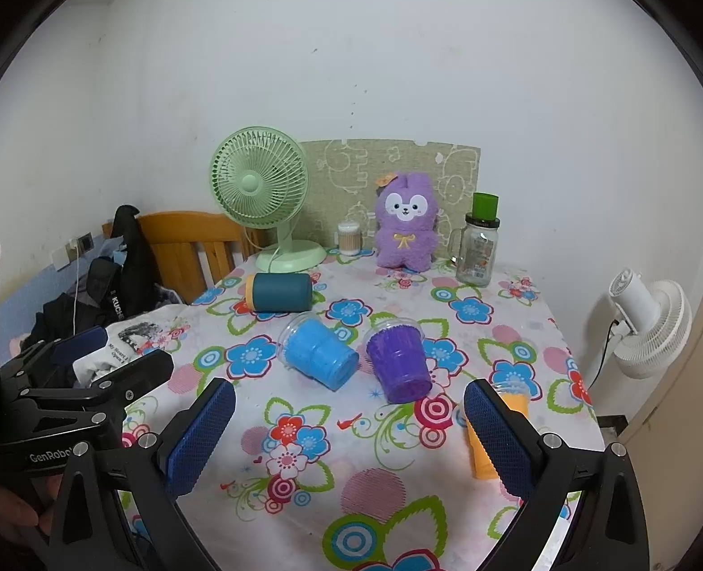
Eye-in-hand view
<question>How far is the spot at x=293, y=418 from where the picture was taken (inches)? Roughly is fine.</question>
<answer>11 in</answer>
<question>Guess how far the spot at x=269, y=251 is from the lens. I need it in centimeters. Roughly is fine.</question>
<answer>68 cm</answer>
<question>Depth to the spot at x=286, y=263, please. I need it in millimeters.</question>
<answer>622 mm</answer>
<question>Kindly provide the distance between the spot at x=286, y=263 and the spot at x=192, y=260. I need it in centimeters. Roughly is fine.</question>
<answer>48 cm</answer>
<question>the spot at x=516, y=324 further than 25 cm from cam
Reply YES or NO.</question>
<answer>YES</answer>
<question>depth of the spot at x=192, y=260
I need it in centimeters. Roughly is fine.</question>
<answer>87 cm</answer>
